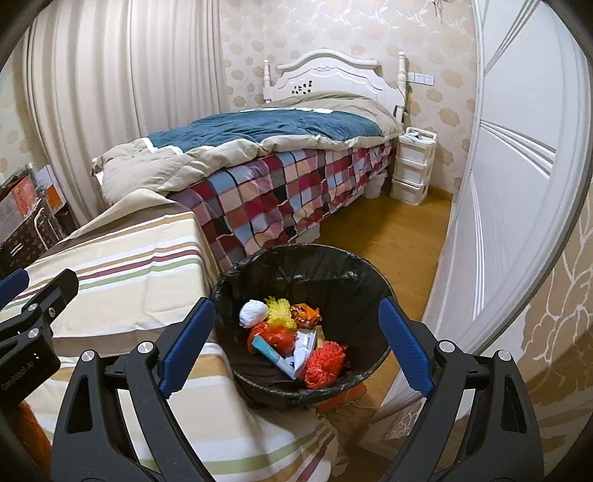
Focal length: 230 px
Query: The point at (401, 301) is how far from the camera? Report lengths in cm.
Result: 96.5
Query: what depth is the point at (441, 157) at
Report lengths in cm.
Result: 160.0
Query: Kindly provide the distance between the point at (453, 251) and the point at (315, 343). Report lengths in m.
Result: 0.725
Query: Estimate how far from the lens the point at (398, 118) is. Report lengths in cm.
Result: 161.5
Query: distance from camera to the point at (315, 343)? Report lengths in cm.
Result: 36.4
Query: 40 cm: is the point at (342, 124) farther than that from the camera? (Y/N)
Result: Y
